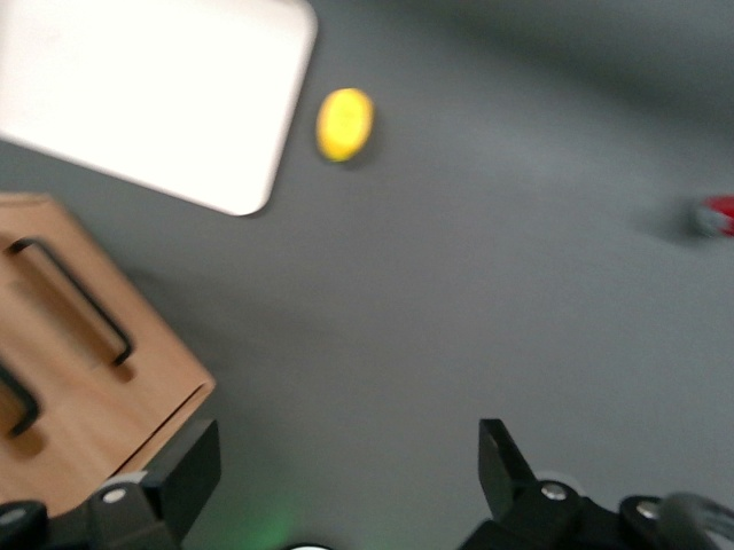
the surface at <391, 228> camera distance = 57.7 centimetres.
the surface at <411, 203> depth value = 56.9 centimetres.
lens-to-surface at <466, 383> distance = 61.6 centimetres.
Distance (the surface at <497, 416>, the surface at <544, 471>) = 11.4 centimetres.
depth of the surface at <467, 280> = 58.7 centimetres.
the surface at <707, 253> z-depth = 56.8 centimetres.
